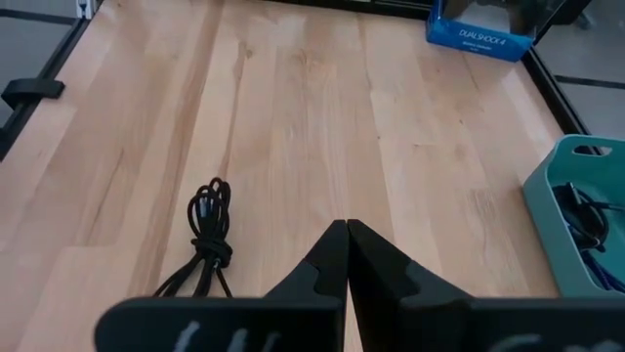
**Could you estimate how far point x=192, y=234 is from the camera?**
0.314 meters

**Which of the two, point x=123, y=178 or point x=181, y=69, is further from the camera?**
Point x=181, y=69

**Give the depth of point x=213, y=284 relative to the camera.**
0.291 meters

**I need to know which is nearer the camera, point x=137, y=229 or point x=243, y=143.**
Point x=137, y=229

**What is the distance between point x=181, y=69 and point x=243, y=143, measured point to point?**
0.154 meters

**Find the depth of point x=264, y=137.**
0.389 meters

